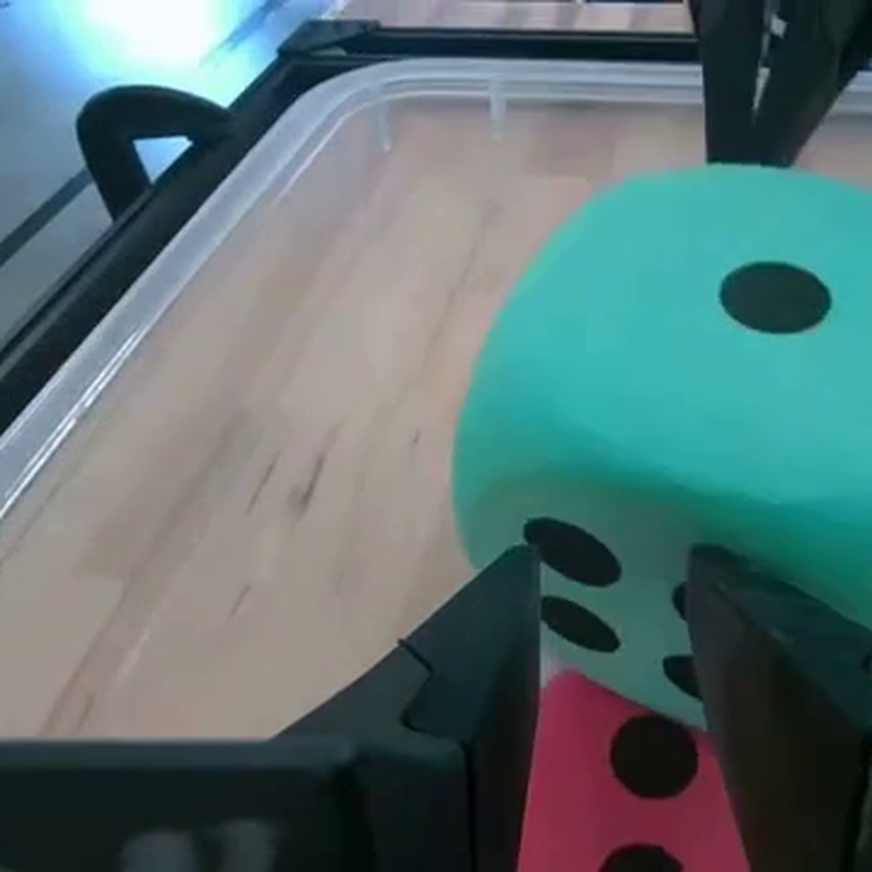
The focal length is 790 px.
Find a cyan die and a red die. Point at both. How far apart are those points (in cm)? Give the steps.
Cyan die: at (749, 396), depth ≈ 10.7 cm
Red die: at (626, 800), depth ≈ 14.9 cm
Offset in the image plane ≈ 7.6 cm
Depth offset = 14.9 - 10.7 = 4.2 cm
Total distance = √(offset in the image plane² + depth offset²) = √(7.6² + 4.2²) = 8.7 cm
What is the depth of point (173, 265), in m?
0.425
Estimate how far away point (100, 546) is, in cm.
29.8
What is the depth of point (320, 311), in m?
0.394
